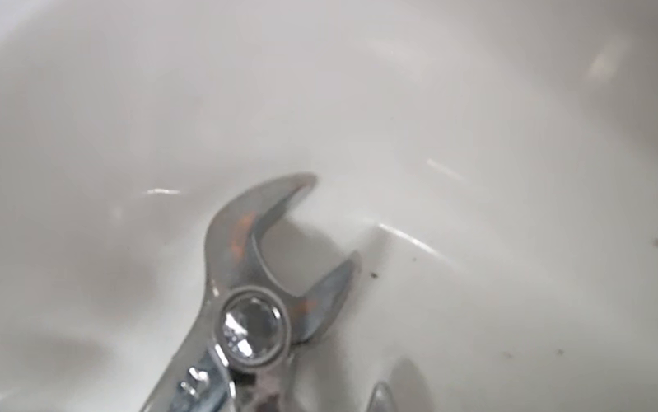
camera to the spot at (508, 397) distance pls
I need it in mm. 100
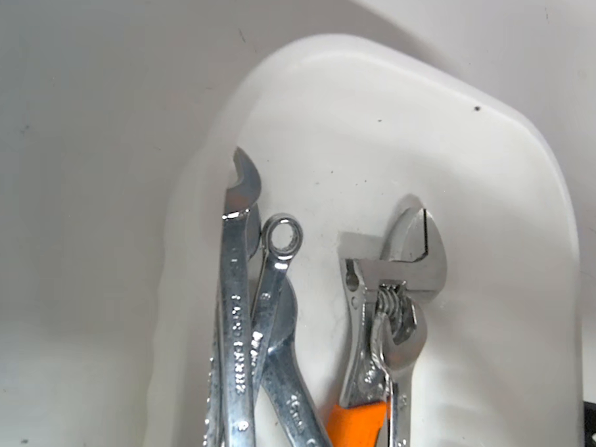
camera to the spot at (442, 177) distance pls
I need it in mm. 194
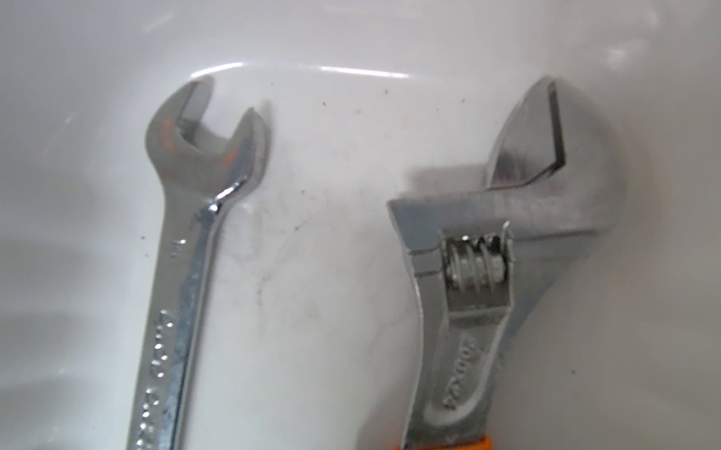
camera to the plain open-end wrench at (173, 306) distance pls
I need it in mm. 106
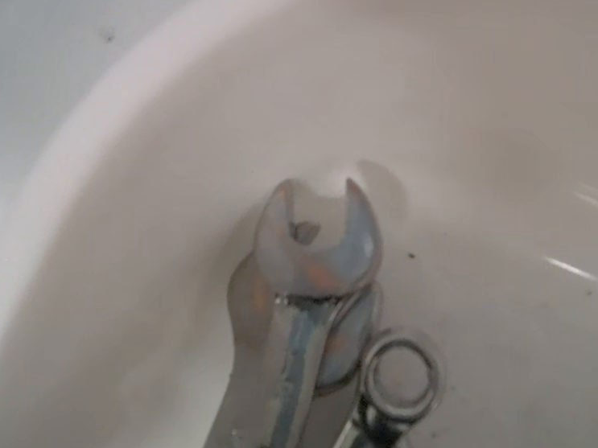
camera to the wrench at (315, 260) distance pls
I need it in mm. 94
